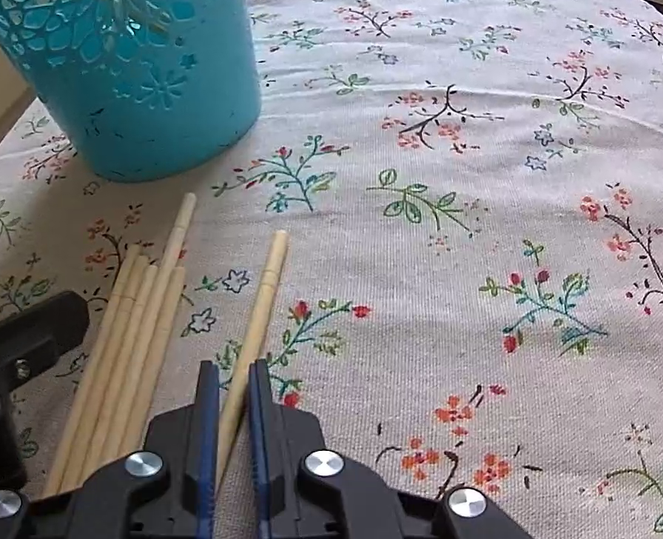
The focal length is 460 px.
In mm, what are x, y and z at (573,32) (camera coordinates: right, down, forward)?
(167, -149, 237)

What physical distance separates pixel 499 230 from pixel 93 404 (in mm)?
147

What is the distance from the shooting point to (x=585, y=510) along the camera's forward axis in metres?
0.094

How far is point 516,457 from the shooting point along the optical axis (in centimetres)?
10.7

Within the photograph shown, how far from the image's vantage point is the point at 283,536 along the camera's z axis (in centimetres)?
6.6

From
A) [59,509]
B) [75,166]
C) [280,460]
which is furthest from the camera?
[75,166]

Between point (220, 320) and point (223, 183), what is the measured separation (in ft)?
0.223

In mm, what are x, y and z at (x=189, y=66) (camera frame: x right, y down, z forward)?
(-53, -81, 160)

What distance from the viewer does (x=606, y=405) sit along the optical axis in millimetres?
110

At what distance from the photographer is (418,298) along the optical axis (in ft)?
0.464

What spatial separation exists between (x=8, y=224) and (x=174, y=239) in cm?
10.6

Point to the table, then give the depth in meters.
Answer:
(570, 215), 0.153 meters

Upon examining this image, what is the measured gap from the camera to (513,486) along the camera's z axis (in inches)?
4.02

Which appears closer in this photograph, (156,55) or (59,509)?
(59,509)

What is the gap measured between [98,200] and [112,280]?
0.054 meters

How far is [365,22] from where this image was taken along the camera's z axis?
0.263 meters

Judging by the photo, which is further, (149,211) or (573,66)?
(573,66)

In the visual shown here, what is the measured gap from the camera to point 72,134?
172 mm

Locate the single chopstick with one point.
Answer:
[256,315]
